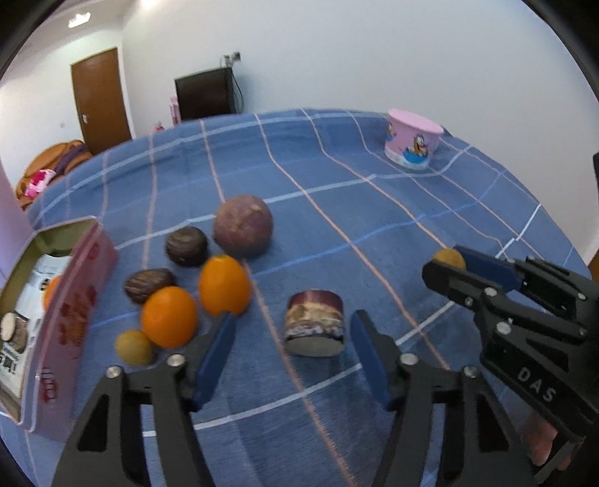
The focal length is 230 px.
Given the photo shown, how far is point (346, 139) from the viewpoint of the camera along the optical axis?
360 mm

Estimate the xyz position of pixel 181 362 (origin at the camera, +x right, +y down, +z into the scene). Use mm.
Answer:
(-40, 38, 68)

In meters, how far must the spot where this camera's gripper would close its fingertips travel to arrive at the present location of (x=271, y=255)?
0.068

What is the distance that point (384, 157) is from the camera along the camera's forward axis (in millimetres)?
351

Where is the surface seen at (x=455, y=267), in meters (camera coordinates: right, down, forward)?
(0.090, 0.006, 0.104)

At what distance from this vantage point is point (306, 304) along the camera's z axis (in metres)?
0.121

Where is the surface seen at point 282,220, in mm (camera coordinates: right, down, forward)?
(-10, -34, 219)

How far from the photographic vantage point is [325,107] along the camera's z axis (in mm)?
1054

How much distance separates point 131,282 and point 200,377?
0.110 m

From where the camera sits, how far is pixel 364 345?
92 mm

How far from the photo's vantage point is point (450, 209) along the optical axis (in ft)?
0.814

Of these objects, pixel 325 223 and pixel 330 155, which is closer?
pixel 325 223

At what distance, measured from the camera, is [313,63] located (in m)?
0.903

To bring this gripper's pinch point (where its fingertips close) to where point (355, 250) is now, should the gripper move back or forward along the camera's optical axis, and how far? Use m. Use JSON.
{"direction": "forward", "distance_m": 0.059}

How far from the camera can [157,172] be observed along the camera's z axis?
279 mm

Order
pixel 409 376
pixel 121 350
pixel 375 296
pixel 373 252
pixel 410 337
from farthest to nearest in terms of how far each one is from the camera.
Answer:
pixel 373 252, pixel 375 296, pixel 410 337, pixel 121 350, pixel 409 376

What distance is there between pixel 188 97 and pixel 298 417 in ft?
6.821

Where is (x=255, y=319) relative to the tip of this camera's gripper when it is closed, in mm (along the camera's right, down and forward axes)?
(-24, 7, 15)

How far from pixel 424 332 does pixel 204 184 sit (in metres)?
0.288

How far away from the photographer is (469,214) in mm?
241

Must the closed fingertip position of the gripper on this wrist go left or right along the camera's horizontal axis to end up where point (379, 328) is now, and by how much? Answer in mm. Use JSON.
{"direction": "right", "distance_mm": 58}

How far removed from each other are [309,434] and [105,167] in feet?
1.383

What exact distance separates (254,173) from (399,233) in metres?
0.199

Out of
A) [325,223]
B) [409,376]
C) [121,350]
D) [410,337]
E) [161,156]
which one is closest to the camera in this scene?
[409,376]

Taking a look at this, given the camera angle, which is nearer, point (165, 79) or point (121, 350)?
point (121, 350)

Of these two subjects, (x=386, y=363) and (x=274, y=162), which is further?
(x=274, y=162)

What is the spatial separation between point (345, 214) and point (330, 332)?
0.145m
